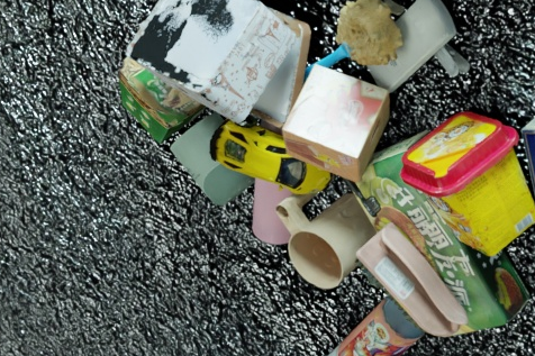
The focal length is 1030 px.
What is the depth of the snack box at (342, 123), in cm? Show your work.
Opposite edges: (355, 77), (316, 166)
Actual span ~ 11.2 cm
Span in the image = sqrt((355 - 316)**2 + (166 - 77)**2) = 97 px
Depth = focal length * actual span / span in the image = 1030 * 11.2 / 97 = 118.9 cm
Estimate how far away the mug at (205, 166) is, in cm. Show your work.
Opposite edges: (192, 125), (242, 191)
Actual span ~ 11.4 cm
Span in the image = sqrt((242 - 192)**2 + (191 - 125)**2) = 83 px
Depth = focal length * actual span / span in the image = 1030 * 11.4 / 83 = 141.5 cm
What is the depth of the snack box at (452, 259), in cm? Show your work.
Opposite edges: (377, 152), (502, 326)
Actual span ~ 25.5 cm
Span in the image = sqrt((502 - 377)**2 + (326 - 152)**2) = 214 px
Depth = focal length * actual span / span in the image = 1030 * 25.5 / 214 = 122.7 cm
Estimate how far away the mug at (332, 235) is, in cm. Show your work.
Opposite edges: (283, 225), (373, 225)
Actual span ~ 11.3 cm
Span in the image = 373 - 283 = 90 px
Depth = focal length * actual span / span in the image = 1030 * 11.3 / 90 = 129.3 cm
